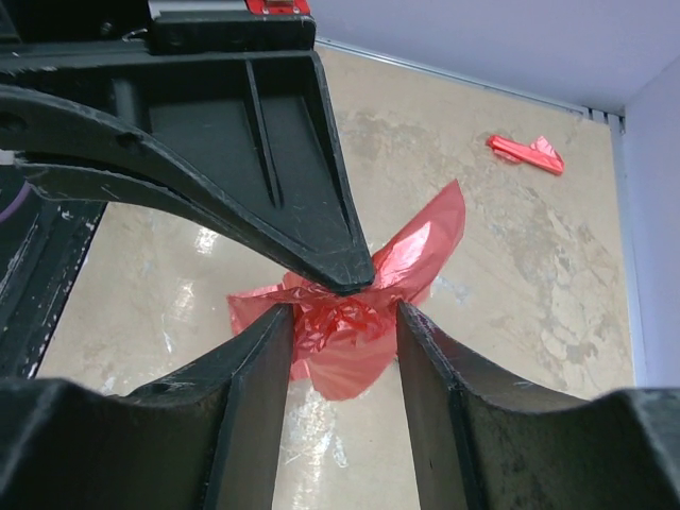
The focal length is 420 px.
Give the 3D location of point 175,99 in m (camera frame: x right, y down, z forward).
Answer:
(-0.056, -0.053, 0.135)

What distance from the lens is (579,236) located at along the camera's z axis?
2.002ft

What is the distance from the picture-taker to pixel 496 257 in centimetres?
57.2

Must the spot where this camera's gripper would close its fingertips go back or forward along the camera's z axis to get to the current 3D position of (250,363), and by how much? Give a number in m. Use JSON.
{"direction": "back", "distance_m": 0.060}

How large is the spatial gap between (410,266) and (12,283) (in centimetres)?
49.0

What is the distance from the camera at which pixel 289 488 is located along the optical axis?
1.420 feet

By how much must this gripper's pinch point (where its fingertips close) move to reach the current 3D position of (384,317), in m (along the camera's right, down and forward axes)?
(0.015, 0.003, 0.006)

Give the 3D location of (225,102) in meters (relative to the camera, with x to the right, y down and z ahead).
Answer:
(-0.041, -0.053, 0.140)

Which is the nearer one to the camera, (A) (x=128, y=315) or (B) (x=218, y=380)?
(B) (x=218, y=380)

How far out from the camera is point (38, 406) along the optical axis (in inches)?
1.28

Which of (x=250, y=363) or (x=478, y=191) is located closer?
(x=250, y=363)

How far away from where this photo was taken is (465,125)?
645 millimetres

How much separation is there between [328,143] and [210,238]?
0.408m

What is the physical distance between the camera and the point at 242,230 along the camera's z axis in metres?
0.132

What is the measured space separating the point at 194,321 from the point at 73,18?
386 millimetres

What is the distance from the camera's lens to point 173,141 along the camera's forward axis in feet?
0.428

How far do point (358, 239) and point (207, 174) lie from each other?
5.1cm

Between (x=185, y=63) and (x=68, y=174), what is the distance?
5.5 cm

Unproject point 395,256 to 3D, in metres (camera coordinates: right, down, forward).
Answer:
(0.017, -0.002, 0.153)

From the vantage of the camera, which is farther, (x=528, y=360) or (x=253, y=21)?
(x=528, y=360)

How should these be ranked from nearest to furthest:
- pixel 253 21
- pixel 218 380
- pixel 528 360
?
pixel 218 380 → pixel 253 21 → pixel 528 360

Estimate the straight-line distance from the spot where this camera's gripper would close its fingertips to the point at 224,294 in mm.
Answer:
371

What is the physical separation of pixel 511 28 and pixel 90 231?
660 millimetres

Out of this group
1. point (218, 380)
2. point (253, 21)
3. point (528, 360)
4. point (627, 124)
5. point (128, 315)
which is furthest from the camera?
point (627, 124)

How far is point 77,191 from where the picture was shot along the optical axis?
0.482 ft

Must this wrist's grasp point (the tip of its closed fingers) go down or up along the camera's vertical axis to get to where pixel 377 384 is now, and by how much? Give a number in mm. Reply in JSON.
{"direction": "down", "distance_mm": 124}

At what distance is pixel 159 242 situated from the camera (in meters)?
0.498
